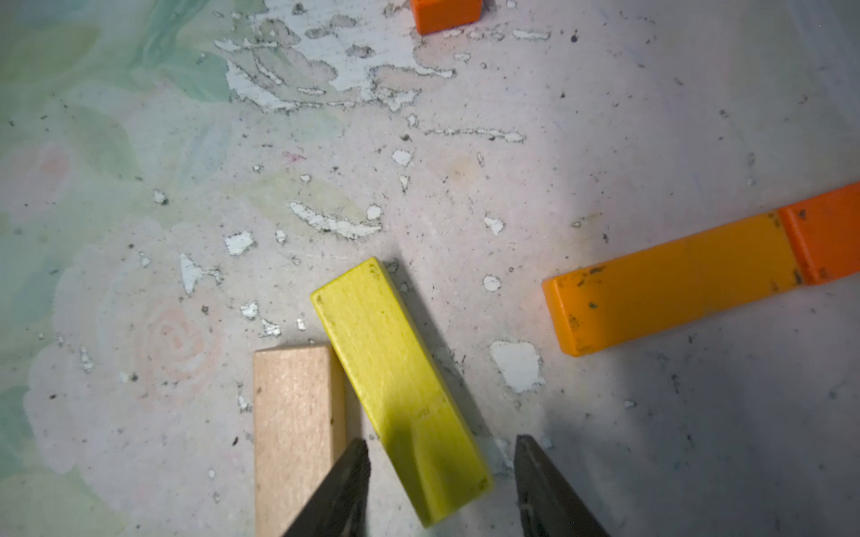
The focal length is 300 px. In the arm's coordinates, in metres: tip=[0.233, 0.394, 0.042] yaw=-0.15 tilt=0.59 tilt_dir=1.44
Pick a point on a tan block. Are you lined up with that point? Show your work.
Tan block: pixel (292, 428)
Spot straight below the gripper: (436, 436)
Gap right in the picture ≈ -0.053 m
Gap up in the picture ≈ 0.000 m
Picture right, in the arm's axes = (cos(yaw), sin(yaw)) = (cos(-0.15), sin(-0.15)) = (0.989, -0.149)
Picture up, in the arm's axes = (-sin(yaw), cos(yaw)) = (0.149, 0.989)
Move = gap right × picture right + gap up × picture up = -0.053 × (0.989, -0.149) + 0.000 × (0.149, 0.989) = (-0.052, 0.008) m
Goal = tip + move = (0.233, 0.394) + (-0.052, 0.008) = (0.181, 0.402) m
Distance to move = √((-0.052)² + 0.008²) = 0.053 m
Lined up (within 0.02 m)? 0.053 ≥ 0.02, so no
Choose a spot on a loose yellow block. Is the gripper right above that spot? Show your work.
Loose yellow block: pixel (400, 386)
Spot straight below the gripper: (436, 436)
Gap right in the picture ≈ -0.012 m
Gap up in the picture ≈ 0.015 m
Picture right, in the arm's axes = (cos(yaw), sin(yaw)) = (cos(-0.15), sin(-0.15)) = (0.989, -0.149)
Picture up, in the arm's axes = (-sin(yaw), cos(yaw)) = (0.149, 0.989)
Move = gap right × picture right + gap up × picture up = -0.012 × (0.989, -0.149) + 0.015 × (0.149, 0.989) = (-0.010, 0.017) m
Goal = tip + move = (0.233, 0.394) + (-0.010, 0.017) = (0.223, 0.411) m
Distance to move = √((-0.010)² + 0.017²) = 0.01972 m
Lined up (within 0.02 m)? 0.01972 < 0.02, so yes
